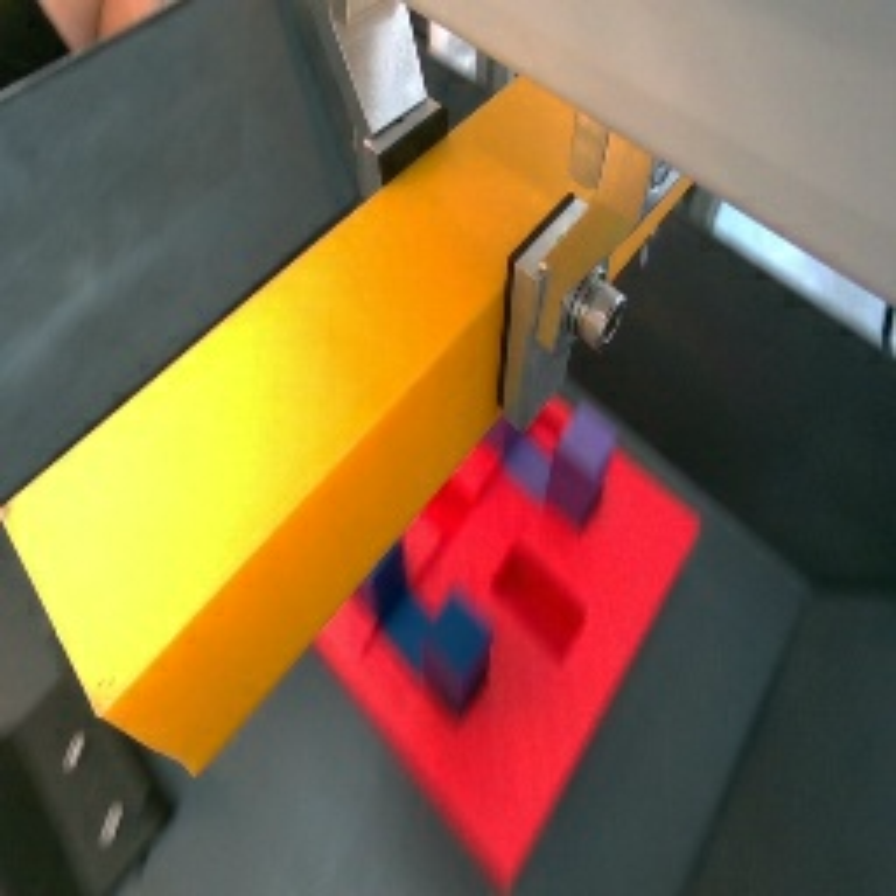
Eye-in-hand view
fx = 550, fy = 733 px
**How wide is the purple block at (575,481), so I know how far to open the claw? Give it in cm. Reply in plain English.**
Probably around 3.4 centimetres.

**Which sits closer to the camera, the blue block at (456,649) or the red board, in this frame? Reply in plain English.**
The blue block is closer.

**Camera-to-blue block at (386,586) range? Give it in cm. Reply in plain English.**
I'd say 34.8 centimetres.

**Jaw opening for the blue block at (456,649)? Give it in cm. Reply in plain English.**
I'd say 3.5 centimetres.

